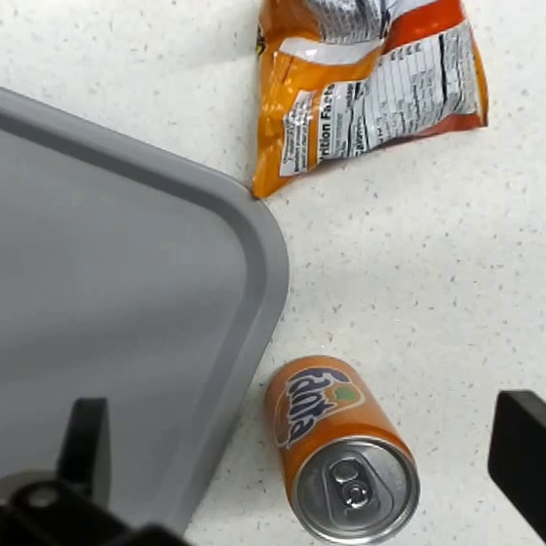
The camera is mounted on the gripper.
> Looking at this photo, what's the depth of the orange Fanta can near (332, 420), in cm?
Around 30.8 centimeters
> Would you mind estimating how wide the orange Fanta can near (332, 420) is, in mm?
Around 50 millimeters
